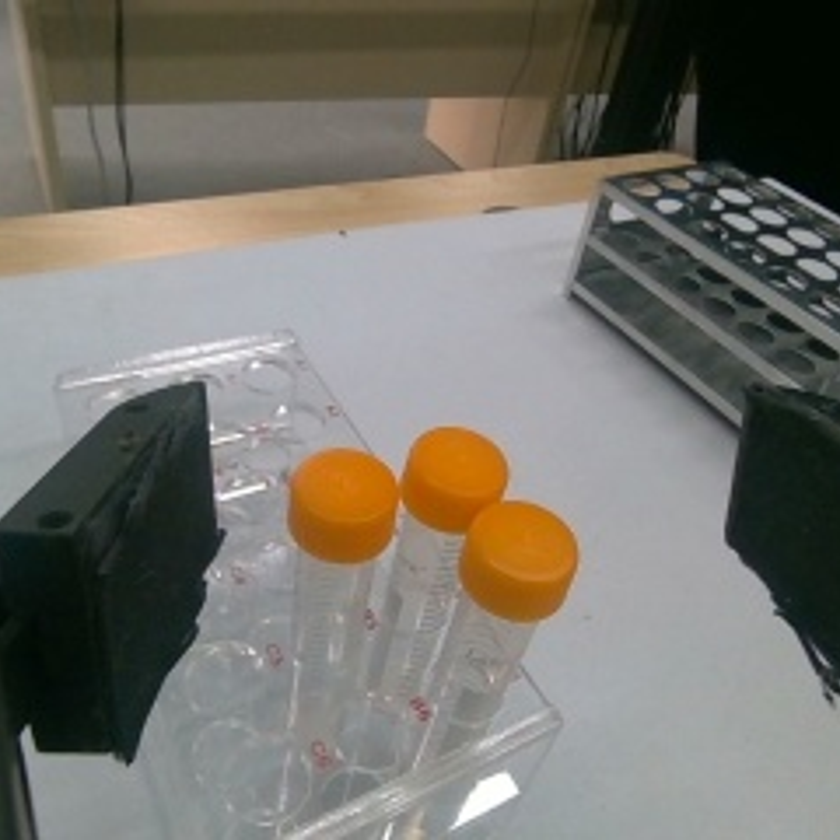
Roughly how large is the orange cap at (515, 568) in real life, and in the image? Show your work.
Real size ≈ 2.2 cm
Edges: (501, 613), (537, 504)
Size in the image = √((537 − 501)² + (613 − 504)²) = 115 px
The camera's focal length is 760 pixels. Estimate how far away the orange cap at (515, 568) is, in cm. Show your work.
Depth = focal length × real size ÷ size in the image = 760 × 2.2 ÷ 115 = 14.5 cm
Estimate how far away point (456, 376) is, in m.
0.373
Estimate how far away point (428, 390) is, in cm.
36.3
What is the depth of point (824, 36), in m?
1.170
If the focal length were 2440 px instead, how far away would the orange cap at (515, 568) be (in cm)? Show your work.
Depth = focal length × real size ÷ size in the image = 2440 × 2.2 ÷ 115 = 46.7 cm
